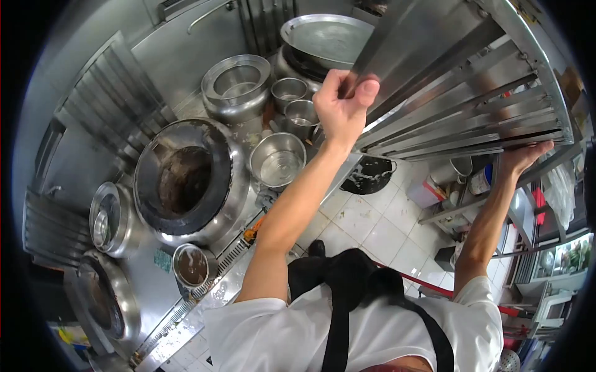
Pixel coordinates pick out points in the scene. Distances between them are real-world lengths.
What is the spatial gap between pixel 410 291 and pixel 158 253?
5.894 ft

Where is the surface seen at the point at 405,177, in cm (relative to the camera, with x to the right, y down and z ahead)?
(91.5, -5.6, 160.9)

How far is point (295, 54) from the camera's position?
2.559 feet

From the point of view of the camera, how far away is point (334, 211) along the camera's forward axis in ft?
4.844

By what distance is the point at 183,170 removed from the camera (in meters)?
0.836

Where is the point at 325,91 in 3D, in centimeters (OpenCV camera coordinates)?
(2.5, -12.0, 22.9)

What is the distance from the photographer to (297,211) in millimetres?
316

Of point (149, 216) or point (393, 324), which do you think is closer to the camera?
point (393, 324)

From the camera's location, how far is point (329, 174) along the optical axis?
0.962 ft

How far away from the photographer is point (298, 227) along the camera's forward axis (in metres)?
0.333

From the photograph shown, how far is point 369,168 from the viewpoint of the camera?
1.510 meters

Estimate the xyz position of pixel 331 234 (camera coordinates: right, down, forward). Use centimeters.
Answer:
(19.4, 38.7, 143.8)

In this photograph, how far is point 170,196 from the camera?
2.479 ft

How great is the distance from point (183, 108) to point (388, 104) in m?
1.055

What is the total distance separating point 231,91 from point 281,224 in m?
0.894

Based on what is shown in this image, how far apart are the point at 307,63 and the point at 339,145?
68.7 centimetres

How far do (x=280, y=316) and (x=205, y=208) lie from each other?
1.594 feet

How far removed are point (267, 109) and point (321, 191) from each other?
0.619m

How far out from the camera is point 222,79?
2.752 feet
